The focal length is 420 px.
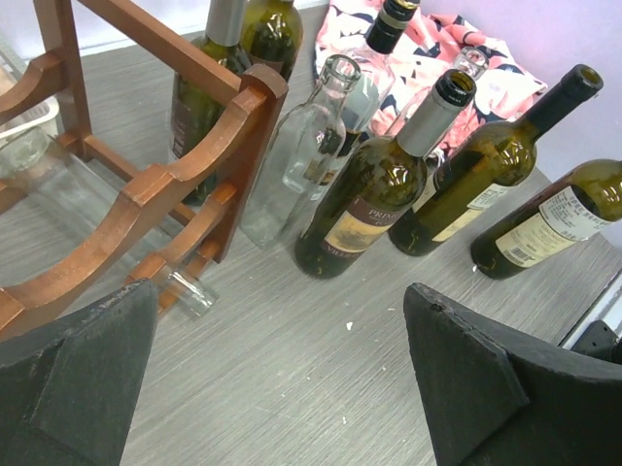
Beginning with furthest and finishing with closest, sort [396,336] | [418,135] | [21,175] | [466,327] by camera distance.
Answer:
[396,336] > [21,175] > [418,135] > [466,327]

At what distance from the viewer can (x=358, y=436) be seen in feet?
1.474

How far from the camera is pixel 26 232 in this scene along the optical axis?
0.431 m

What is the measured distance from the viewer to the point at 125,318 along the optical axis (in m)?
0.115

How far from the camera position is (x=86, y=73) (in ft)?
1.835

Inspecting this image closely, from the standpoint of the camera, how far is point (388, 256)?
0.576m

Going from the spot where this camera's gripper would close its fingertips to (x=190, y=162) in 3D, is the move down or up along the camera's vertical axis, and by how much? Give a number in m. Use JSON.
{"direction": "up", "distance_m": 0.062}

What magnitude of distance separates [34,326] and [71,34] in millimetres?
286

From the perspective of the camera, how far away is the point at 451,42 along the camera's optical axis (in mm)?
788

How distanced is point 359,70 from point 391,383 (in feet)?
1.137

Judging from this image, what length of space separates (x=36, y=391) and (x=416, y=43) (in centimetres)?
84.7

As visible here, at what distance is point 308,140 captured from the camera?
14.87 inches

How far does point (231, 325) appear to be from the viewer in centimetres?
46.0

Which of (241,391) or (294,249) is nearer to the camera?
(241,391)

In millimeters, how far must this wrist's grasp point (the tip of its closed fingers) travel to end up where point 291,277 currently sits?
366

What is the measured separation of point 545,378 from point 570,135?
81.3cm

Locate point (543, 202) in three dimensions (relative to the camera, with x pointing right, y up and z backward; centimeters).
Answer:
(27.6, 3.6, -51.5)

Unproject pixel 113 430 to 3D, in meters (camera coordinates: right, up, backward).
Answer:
(-0.052, -0.052, -0.107)

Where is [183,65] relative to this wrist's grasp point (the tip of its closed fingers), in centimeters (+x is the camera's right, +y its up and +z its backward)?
(-8.1, 14.0, -15.0)

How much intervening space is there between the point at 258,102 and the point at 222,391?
297mm

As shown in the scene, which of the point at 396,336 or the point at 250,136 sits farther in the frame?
the point at 396,336

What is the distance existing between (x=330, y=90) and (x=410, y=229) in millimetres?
272

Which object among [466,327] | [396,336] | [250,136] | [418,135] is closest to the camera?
[466,327]

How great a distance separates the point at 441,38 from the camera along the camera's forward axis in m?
0.801

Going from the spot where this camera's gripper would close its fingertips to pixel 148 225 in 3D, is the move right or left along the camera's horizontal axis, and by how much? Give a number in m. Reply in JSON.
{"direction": "left", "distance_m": 0.081}

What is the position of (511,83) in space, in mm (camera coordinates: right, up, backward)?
(296, 221, -638)
